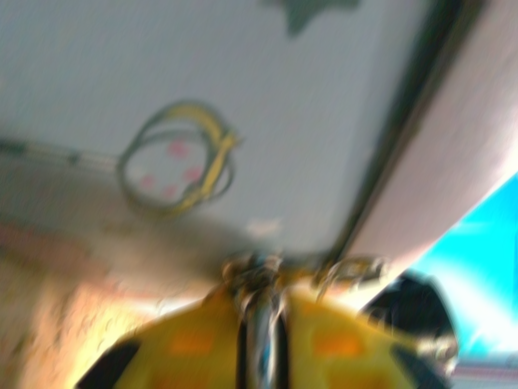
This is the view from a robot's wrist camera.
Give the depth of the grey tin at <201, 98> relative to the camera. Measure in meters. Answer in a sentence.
I'd estimate 0.036 m.
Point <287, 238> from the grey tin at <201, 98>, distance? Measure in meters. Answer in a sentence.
I'd say 0.038 m.
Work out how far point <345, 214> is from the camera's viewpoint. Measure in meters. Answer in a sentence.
I'd say 0.058 m.
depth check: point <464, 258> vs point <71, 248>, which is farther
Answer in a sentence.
Point <464, 258> is the more distant one.
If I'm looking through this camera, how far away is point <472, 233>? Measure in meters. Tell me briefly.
0.724 m or so.
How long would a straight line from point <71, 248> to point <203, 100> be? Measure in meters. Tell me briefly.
~0.053 m
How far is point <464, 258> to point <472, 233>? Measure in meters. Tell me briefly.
Around 0.062 m.
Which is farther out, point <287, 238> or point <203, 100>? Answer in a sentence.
Point <287, 238> is more distant.
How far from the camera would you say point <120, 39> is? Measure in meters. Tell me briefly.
About 0.030 m from the camera.
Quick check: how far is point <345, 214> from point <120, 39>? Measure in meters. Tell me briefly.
Straight line: 0.045 m.
